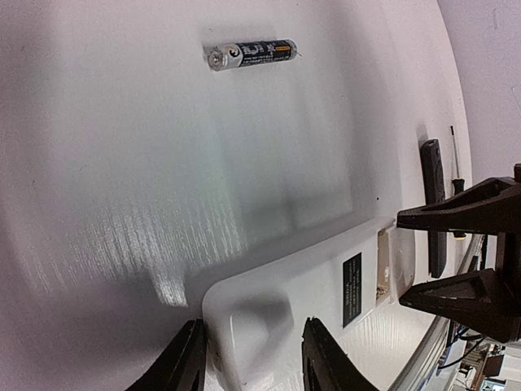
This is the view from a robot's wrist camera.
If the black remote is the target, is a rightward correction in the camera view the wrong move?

no

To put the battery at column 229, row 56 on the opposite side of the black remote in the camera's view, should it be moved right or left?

right

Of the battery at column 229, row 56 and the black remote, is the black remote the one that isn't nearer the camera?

yes

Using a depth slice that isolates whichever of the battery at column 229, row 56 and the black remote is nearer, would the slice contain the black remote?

no

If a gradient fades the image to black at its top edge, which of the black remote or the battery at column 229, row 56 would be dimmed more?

the battery

